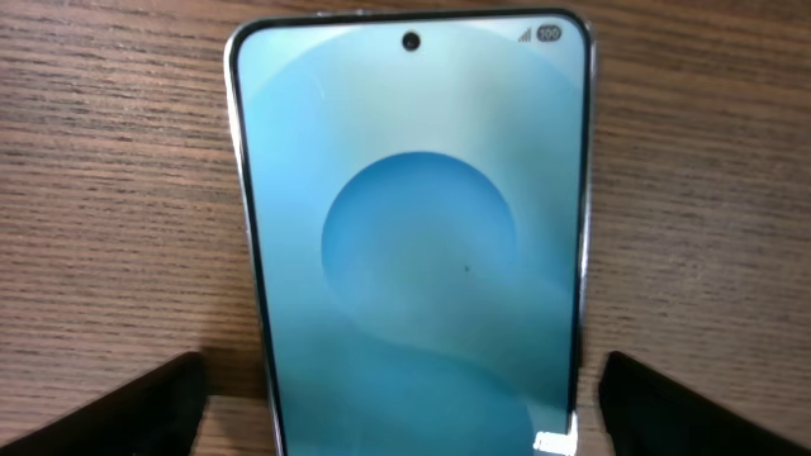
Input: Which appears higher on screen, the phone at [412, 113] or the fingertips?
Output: the phone at [412, 113]
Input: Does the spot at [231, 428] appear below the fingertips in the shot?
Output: yes
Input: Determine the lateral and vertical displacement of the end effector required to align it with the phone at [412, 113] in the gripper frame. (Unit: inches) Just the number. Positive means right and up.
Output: 0.1, 2.2
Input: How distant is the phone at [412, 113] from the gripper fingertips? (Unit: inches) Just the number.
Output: 2.3
